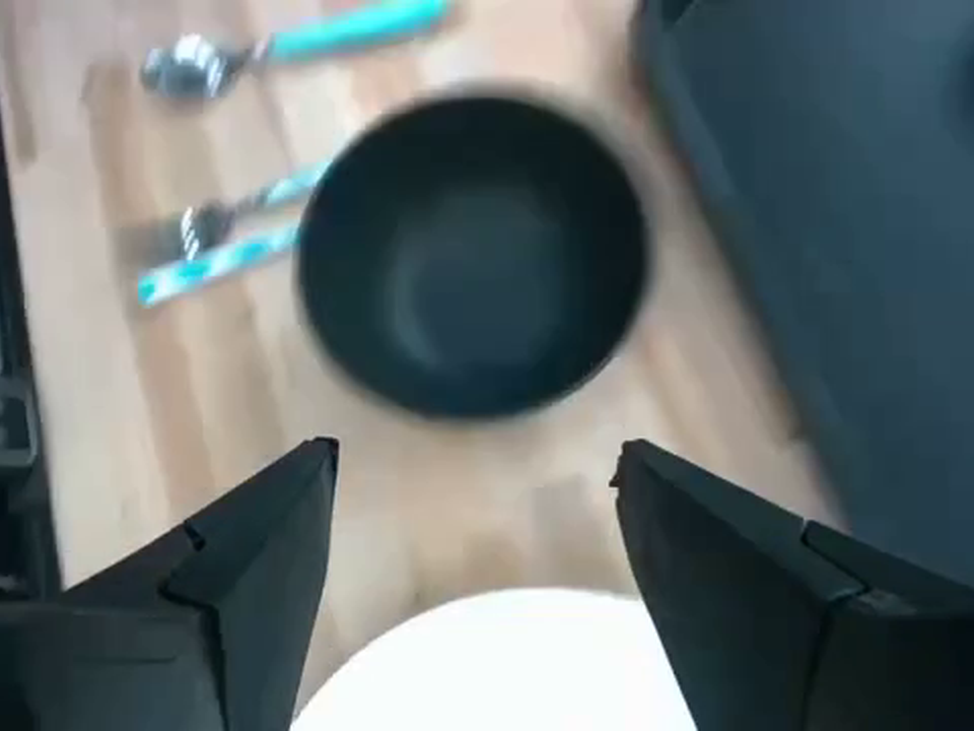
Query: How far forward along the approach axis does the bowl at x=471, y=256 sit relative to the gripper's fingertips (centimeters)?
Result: 23.1 centimeters
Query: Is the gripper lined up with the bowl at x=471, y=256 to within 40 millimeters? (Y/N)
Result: Y
